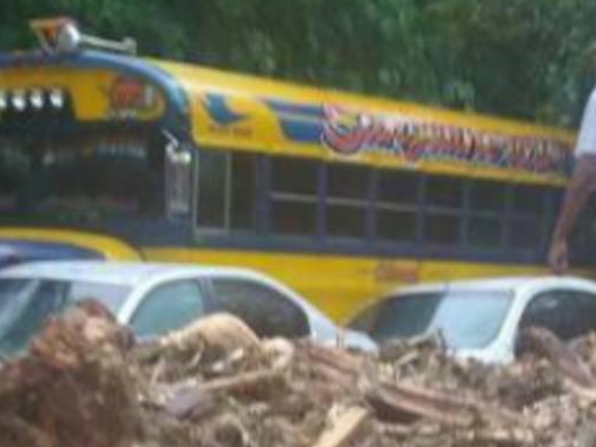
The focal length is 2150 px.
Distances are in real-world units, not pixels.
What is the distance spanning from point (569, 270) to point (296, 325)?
26.0 feet

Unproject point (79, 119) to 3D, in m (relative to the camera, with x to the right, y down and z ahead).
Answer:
(-1.62, -0.77, 15.95)

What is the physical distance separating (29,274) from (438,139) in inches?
312

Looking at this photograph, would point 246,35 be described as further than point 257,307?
Yes

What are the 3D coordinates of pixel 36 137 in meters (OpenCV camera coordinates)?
(-1.98, -0.65, 16.29)

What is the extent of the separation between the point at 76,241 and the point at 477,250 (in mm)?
5845

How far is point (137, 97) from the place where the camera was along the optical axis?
15.7 meters

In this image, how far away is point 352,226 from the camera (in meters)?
18.1

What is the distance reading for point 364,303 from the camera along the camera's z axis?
1808cm

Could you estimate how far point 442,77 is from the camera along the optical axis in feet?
80.1

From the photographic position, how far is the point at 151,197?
1571 cm

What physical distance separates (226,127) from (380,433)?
25.1ft

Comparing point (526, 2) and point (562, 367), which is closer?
point (562, 367)

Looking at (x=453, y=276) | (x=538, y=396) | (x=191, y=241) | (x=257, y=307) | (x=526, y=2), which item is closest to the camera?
(x=538, y=396)

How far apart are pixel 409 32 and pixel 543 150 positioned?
245 centimetres

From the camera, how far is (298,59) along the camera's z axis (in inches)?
883

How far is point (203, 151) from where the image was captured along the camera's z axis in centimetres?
1590

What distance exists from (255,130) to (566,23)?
746cm

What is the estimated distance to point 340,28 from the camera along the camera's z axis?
22.4 m

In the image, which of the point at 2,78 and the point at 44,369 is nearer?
the point at 44,369

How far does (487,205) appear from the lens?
2022 centimetres

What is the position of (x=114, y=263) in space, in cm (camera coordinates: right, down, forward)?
(-110, 24, 1285)

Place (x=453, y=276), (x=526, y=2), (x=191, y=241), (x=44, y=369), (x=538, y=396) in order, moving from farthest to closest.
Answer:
(x=526, y=2) → (x=453, y=276) → (x=191, y=241) → (x=538, y=396) → (x=44, y=369)
